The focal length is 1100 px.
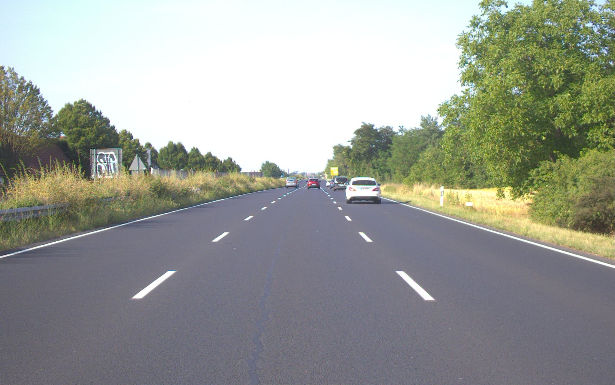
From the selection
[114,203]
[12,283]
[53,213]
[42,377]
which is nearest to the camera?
[42,377]

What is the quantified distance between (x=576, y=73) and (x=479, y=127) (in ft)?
27.7

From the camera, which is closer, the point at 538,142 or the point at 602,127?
the point at 602,127

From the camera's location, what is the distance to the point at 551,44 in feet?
136

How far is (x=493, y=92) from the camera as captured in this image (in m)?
40.4

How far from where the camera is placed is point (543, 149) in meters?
41.6

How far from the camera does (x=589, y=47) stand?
43.0 meters

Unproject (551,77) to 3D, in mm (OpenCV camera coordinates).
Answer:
(9297, -4170, 41492)

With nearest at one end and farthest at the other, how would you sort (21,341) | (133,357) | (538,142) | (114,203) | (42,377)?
(42,377) < (133,357) < (21,341) < (114,203) < (538,142)

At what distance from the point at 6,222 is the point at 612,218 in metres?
16.6

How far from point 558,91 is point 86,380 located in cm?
3637

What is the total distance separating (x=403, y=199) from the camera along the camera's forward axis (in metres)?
64.4

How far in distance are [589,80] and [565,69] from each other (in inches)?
45.7

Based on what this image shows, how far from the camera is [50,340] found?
32.8 feet

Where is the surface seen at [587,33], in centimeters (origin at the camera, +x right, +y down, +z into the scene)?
(1098, -599, 4267)

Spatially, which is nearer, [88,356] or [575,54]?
[88,356]

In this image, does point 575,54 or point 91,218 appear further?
point 575,54

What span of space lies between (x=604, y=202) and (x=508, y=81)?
926cm

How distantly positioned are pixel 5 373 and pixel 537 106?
3596 cm

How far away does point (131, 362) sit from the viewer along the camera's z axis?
8.86 m

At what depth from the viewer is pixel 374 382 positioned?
7912 mm

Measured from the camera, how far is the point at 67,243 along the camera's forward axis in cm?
2385

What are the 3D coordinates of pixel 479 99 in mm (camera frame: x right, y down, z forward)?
(6830, -3467, 42941)
